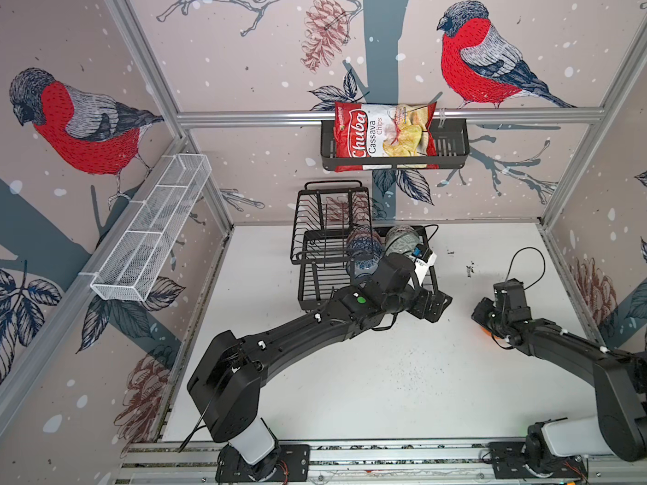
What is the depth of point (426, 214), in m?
1.276
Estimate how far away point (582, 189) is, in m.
1.126
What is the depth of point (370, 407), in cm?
83.1
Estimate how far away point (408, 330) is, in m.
0.963
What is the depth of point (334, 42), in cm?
85.3
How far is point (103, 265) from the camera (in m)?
0.664
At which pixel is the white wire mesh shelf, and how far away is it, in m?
(135, 261), 0.730 m
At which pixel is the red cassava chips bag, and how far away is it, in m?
(362, 130), 0.907 m
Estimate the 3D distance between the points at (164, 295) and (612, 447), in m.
1.023
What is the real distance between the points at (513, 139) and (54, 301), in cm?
120.0
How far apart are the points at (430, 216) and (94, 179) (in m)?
0.988
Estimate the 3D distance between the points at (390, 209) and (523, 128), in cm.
50.9
